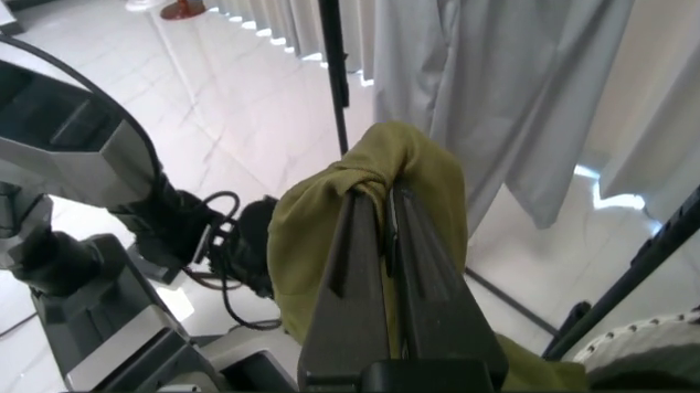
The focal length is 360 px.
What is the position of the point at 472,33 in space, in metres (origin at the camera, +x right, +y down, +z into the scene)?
(0.166, -0.222, 0.483)

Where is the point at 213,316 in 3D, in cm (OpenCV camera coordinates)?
(-40.3, 35.4, 104.8)

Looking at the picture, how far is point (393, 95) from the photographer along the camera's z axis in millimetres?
531

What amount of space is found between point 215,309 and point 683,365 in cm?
109.7

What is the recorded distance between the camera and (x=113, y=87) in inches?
83.02

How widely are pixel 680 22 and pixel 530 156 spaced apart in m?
0.566

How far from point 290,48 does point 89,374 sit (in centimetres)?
202.5

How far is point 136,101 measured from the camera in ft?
6.418

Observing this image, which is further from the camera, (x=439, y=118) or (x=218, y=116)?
(x=218, y=116)

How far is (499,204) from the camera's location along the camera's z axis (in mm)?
1216

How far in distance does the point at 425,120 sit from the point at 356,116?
1.115 metres

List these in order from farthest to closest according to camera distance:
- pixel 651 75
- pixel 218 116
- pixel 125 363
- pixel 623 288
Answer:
pixel 218 116, pixel 651 75, pixel 623 288, pixel 125 363

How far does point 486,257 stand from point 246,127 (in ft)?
3.906

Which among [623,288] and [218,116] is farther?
[218,116]

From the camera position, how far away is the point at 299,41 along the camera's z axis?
2017 millimetres

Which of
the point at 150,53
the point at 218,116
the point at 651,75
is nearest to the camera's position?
the point at 651,75

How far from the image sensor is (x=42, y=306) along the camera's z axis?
547 mm

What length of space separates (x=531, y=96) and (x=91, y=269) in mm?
750

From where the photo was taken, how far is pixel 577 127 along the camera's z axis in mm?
604

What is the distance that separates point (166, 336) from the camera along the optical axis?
19.89 inches

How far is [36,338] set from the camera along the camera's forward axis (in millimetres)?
1009

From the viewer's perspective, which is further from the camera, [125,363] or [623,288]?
[623,288]

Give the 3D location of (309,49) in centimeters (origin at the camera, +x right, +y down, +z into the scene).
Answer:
(-23.1, -84.9, 204.4)
